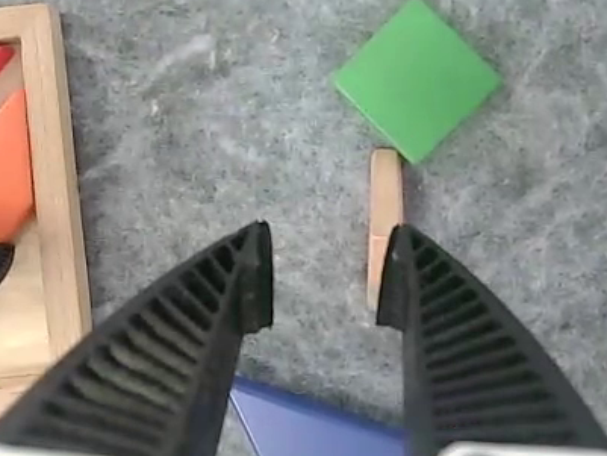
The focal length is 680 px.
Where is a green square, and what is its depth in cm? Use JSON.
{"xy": [418, 78], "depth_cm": 19.8}
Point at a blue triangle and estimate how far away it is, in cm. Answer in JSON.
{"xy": [320, 443], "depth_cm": 19.6}
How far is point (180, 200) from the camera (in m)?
0.21
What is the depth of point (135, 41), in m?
0.21
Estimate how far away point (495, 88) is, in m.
0.20
